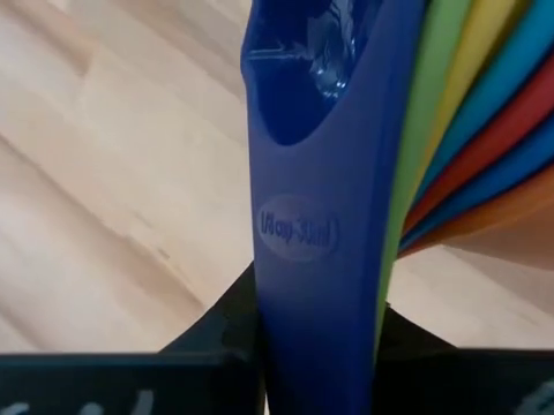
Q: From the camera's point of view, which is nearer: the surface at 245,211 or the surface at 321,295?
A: The surface at 321,295.
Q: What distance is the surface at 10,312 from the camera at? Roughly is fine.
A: 274mm.
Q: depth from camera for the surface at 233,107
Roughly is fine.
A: 183mm.
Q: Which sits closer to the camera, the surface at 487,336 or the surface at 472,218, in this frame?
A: The surface at 472,218.
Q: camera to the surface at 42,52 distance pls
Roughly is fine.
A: 209mm.
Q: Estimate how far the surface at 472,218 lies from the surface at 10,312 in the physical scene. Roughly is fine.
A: 323mm.
